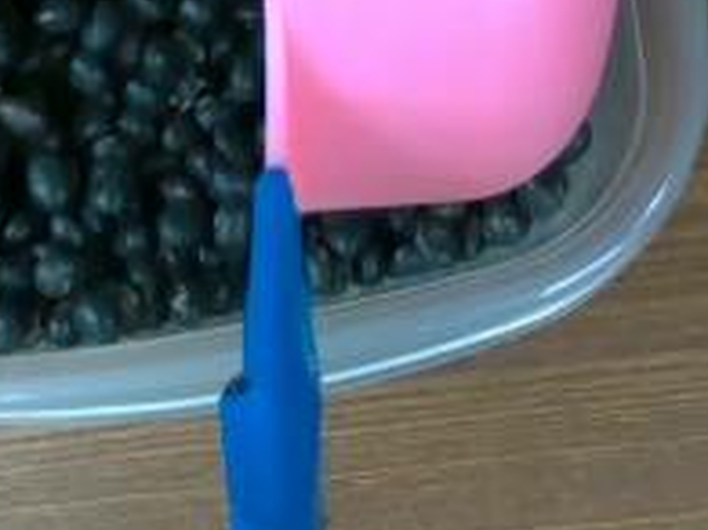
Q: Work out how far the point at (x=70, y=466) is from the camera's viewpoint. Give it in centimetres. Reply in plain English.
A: Maybe 26 cm.
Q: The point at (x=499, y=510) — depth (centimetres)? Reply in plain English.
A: Estimated at 26 cm.
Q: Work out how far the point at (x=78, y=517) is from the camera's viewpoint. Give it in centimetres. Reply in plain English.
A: About 26 cm.
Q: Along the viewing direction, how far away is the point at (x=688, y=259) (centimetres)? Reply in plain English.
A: About 26 cm from the camera.
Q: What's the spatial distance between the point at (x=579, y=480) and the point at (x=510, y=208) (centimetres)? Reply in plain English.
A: Looks like 7 cm.
